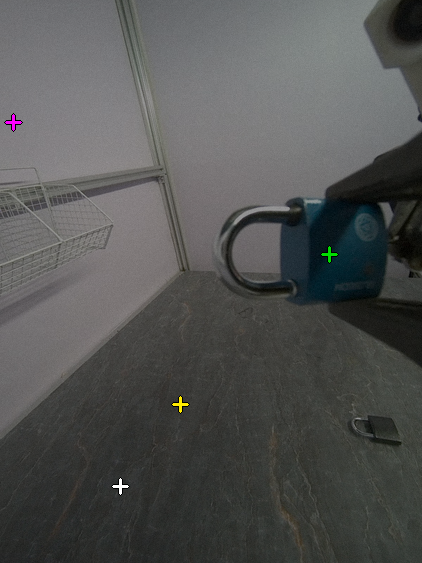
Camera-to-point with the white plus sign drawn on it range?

35 centimetres

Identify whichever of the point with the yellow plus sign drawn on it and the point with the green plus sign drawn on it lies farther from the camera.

the point with the yellow plus sign drawn on it

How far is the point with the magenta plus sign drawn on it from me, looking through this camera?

40 centimetres

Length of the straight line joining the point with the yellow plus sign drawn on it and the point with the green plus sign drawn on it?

43 centimetres

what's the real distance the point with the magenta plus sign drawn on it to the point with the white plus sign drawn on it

61 centimetres

